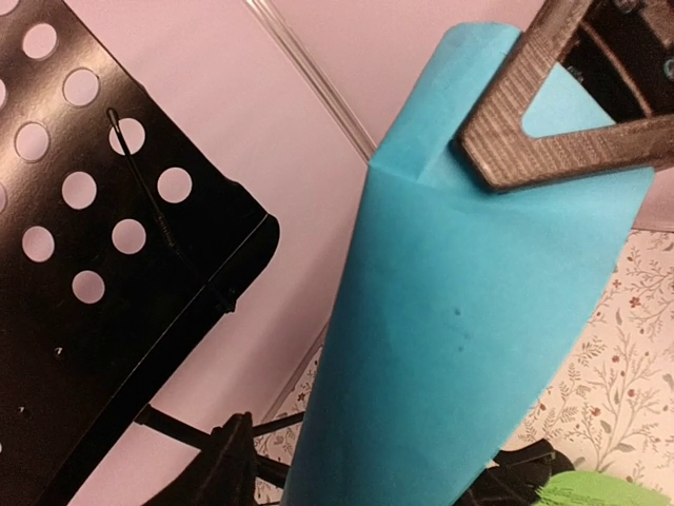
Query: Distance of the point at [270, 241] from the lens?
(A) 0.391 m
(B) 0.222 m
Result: (B) 0.222 m
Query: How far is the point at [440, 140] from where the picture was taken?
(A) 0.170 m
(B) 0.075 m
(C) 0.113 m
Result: (B) 0.075 m
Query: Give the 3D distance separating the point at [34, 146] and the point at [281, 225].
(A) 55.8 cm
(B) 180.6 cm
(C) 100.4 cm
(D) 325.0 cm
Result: (A) 55.8 cm
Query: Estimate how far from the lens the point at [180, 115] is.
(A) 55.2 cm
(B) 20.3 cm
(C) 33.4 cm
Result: (A) 55.2 cm
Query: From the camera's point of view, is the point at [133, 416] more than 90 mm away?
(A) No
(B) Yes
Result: (B) Yes
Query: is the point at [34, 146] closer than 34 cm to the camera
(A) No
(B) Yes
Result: (B) Yes
